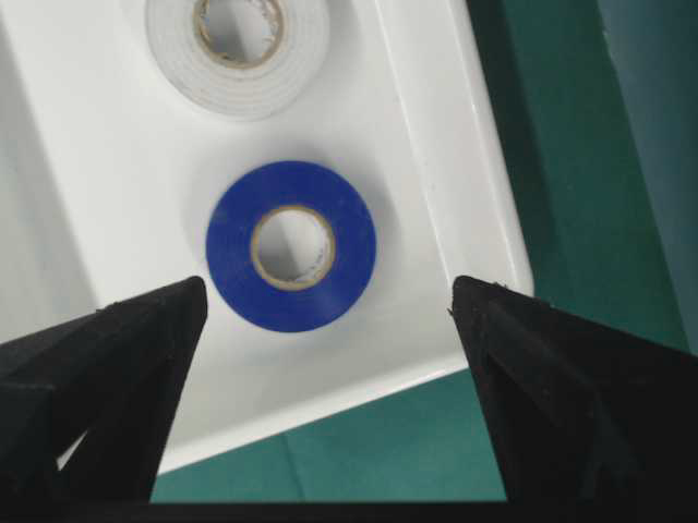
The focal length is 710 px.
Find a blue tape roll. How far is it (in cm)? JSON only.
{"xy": [279, 184], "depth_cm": 30.5}
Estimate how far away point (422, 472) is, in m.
0.355
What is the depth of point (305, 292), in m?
0.312
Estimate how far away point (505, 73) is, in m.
0.340
